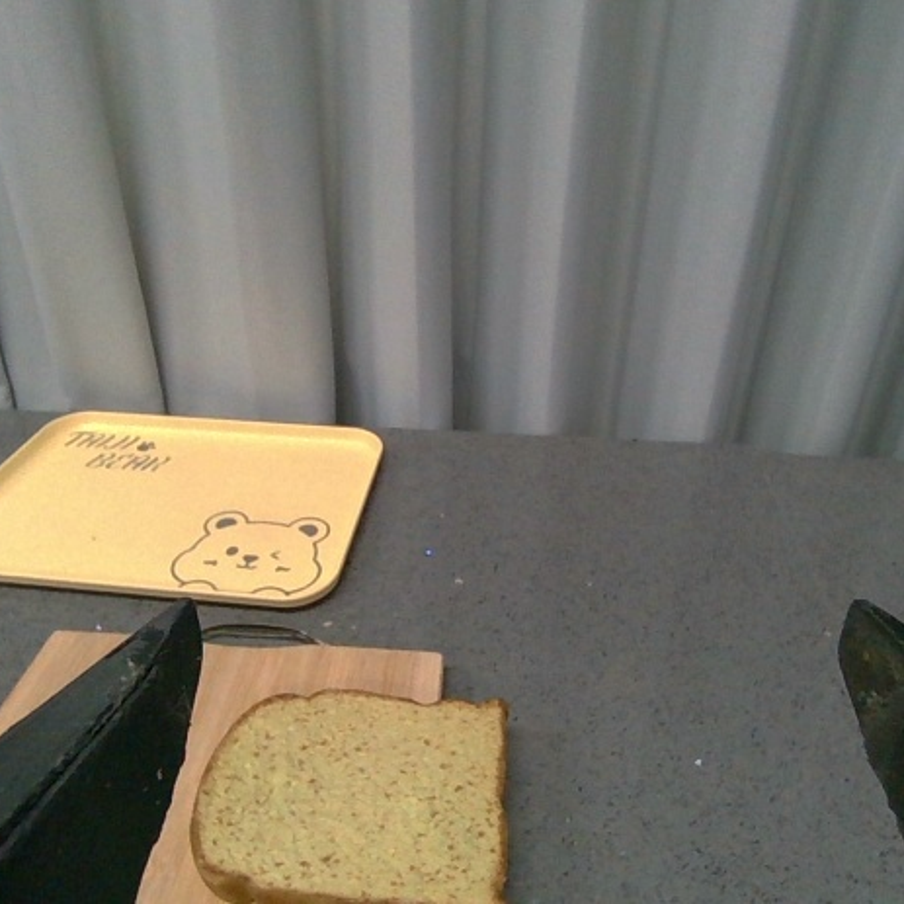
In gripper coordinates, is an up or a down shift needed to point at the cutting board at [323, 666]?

down

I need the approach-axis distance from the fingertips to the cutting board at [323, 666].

approximately 25.2 cm

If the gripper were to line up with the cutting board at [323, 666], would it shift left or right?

left

